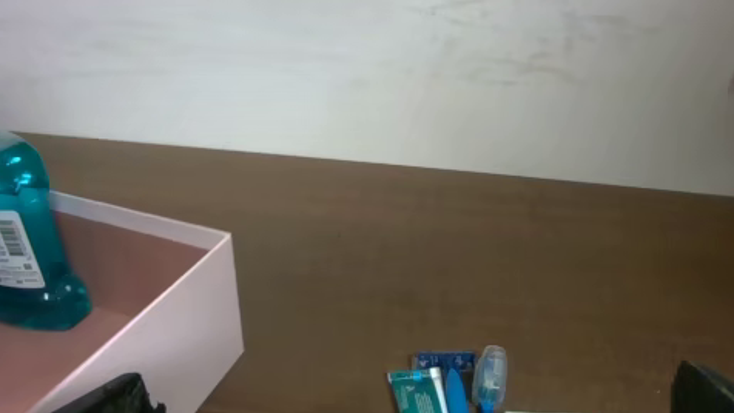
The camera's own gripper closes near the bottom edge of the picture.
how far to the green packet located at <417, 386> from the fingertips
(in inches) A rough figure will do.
9 in.

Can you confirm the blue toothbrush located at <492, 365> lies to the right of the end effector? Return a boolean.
True

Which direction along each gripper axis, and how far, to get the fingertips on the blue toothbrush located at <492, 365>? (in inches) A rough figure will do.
2 in to the right, 5 in down, 7 in forward.

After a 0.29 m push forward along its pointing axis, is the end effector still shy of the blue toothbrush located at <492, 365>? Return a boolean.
False

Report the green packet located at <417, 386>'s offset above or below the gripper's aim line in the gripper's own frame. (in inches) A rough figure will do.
6 in down.

